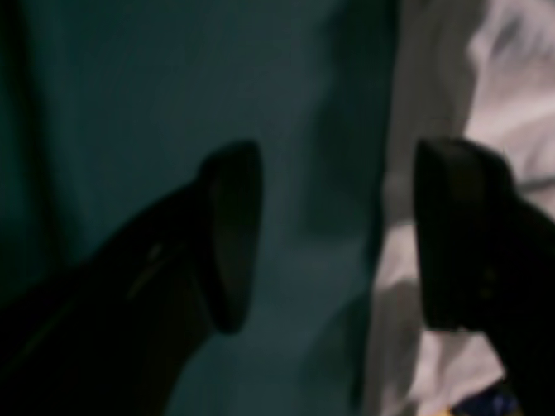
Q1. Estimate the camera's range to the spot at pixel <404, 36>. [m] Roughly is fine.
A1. Around 0.18 metres

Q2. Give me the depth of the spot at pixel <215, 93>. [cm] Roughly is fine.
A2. Around 14 centimetres

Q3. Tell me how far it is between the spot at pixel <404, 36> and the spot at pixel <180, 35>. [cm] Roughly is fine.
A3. Around 9 centimetres

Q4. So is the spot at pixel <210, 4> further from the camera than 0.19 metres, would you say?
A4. No

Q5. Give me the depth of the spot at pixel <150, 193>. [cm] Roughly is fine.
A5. Around 13 centimetres

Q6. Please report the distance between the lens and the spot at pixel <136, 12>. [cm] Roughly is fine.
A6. Around 13 centimetres

